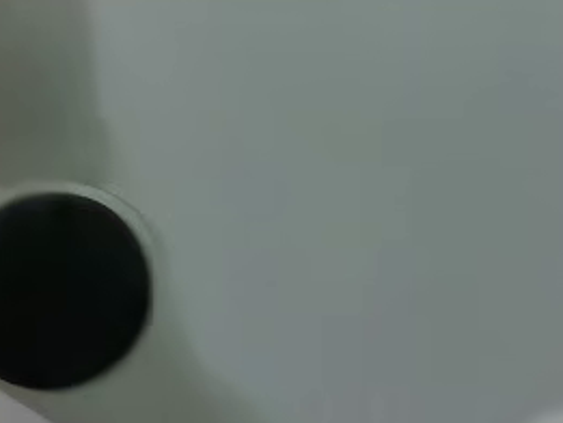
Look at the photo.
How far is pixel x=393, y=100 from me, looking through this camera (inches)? Around 29.4 in
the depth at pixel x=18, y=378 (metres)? Around 0.408 m
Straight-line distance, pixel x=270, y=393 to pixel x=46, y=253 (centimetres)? Around 33.8 cm
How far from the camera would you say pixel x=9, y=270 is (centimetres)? Around 40.7 cm
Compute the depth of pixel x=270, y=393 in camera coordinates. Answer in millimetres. Around 727 mm
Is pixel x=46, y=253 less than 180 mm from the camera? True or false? False
